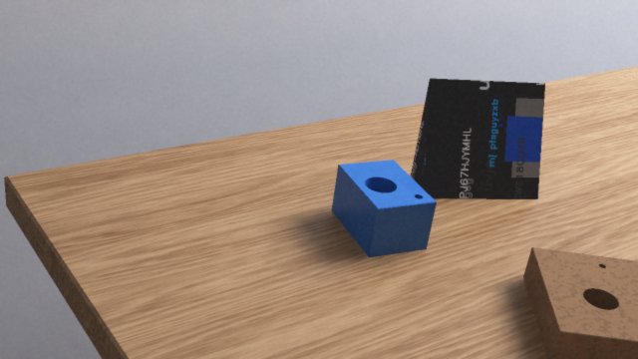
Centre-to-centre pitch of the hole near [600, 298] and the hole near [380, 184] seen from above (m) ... 0.174 m
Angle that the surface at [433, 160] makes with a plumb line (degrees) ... 23°
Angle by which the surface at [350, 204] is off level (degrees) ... 90°
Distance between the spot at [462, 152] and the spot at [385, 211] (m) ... 0.140 m
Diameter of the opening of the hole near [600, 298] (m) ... 0.023 m
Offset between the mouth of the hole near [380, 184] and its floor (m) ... 0.011 m
